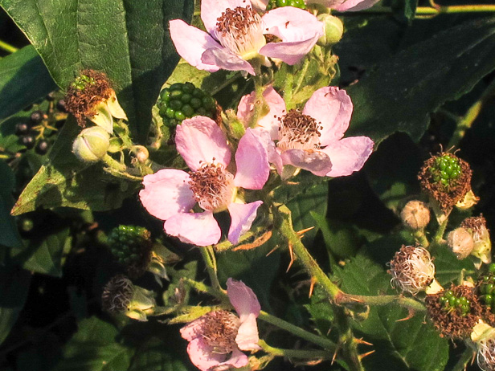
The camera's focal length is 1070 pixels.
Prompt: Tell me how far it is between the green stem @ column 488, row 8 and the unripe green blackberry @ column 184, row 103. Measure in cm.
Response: 10.0cm

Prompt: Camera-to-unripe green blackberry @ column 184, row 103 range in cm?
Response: 19.4cm

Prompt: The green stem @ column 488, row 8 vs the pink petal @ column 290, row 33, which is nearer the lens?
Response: the pink petal

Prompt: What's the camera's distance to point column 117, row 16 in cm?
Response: 17.9cm

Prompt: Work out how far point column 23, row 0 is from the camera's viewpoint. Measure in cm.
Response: 17.6cm

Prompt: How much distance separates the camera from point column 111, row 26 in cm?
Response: 17.8cm

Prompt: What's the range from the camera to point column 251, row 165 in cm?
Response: 18.9cm

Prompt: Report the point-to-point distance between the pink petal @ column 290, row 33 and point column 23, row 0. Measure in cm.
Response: 4.7cm

